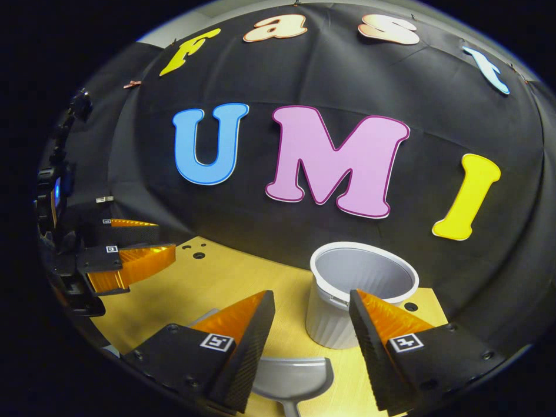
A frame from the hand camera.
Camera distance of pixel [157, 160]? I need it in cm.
66.7 centimeters.

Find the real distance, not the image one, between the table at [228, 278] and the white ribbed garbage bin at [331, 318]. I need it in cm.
43.6 centimeters.

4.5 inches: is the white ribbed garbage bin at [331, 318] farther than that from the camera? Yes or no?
Yes.

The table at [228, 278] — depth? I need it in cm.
61.1 centimeters.

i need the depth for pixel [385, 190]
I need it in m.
0.444 meters.

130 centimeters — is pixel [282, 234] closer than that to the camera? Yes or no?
Yes.

